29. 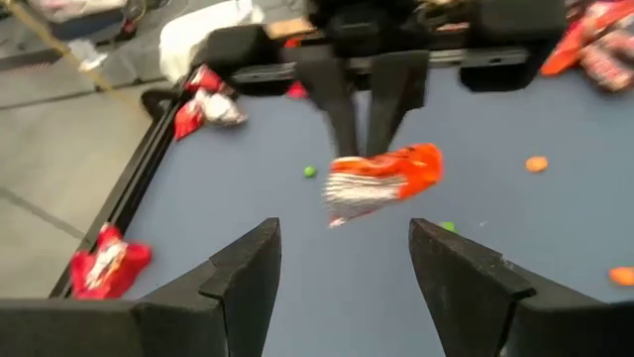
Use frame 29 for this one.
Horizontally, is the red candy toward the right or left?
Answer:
Left
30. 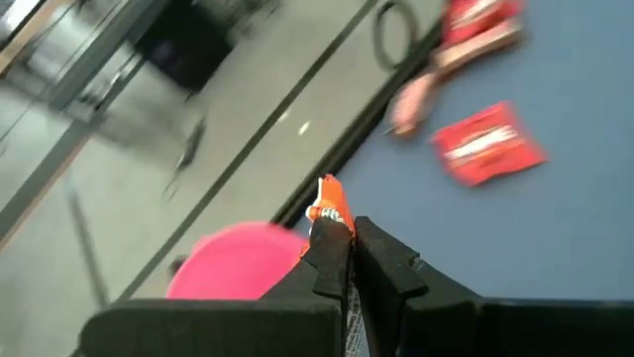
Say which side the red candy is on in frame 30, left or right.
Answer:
Right
